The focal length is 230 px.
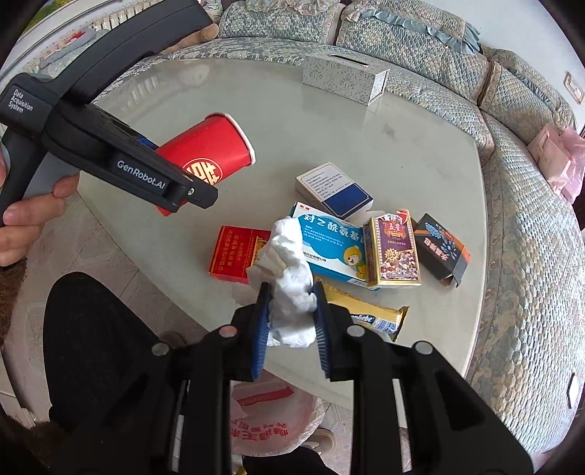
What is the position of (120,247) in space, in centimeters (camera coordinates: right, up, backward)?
(-24.4, -1.9, -24.9)

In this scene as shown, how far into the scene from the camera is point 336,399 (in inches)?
6.95

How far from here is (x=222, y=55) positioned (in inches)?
34.25

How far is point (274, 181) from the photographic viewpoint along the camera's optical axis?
30.7cm

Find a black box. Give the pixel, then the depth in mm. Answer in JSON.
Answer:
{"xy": [442, 249], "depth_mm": 230}

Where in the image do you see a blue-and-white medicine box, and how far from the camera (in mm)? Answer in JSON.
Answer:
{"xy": [336, 249], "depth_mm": 217}

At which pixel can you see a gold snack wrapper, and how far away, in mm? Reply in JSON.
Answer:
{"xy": [369, 311], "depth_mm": 193}

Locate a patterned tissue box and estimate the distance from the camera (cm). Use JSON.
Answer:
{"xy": [344, 80], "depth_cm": 42.6}

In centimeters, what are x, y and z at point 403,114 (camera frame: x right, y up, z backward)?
(26.8, 28.9, -44.2)

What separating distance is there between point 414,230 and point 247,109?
0.391 metres

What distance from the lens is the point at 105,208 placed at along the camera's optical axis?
0.280 m

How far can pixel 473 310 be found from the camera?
8.51 inches

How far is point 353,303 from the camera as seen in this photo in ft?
0.645

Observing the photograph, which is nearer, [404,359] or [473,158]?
[404,359]

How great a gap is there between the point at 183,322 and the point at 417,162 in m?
0.772

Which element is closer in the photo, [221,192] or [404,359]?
[404,359]

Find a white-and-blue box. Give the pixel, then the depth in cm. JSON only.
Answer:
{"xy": [333, 190], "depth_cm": 27.4}

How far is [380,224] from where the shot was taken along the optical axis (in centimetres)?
21.6

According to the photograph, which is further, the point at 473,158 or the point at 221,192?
the point at 473,158

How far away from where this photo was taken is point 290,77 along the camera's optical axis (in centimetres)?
51.5

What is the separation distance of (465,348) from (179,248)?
0.381 metres

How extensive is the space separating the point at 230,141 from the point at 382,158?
0.925ft

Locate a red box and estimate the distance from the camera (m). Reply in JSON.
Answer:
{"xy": [234, 256], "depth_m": 0.223}
